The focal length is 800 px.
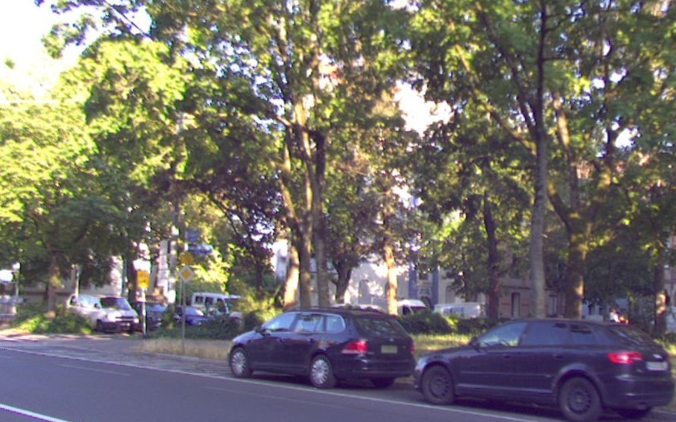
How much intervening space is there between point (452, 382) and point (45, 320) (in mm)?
31578

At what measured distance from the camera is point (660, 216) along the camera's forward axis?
2322 centimetres

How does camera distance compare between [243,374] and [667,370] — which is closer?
[667,370]

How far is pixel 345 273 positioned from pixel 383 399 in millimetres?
39582

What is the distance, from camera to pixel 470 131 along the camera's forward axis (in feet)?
84.2

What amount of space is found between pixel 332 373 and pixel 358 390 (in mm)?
591

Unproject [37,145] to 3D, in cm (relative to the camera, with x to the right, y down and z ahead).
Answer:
(-1377, -287, 3972)

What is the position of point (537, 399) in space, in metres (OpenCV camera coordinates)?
(2.84, 2.61, 11.07)

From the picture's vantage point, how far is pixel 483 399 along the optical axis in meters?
13.2

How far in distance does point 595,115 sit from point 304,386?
11187 millimetres

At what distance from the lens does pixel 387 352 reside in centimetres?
1431

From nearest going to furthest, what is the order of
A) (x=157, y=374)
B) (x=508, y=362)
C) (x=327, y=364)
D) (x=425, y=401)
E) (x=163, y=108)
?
(x=508, y=362), (x=425, y=401), (x=327, y=364), (x=157, y=374), (x=163, y=108)

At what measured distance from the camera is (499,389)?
11.4m

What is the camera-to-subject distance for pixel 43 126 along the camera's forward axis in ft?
128

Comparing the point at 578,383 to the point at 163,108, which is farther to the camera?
the point at 163,108

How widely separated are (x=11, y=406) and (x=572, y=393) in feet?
23.8

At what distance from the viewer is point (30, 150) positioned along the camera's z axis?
37.7 m

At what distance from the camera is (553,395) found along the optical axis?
10.7 meters

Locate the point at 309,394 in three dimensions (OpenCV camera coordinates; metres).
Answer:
(-0.43, 2.89, 12.98)

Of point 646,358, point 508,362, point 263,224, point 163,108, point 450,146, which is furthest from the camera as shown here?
point 263,224

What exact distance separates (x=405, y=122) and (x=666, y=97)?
15913 millimetres

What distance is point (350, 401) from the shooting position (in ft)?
39.1
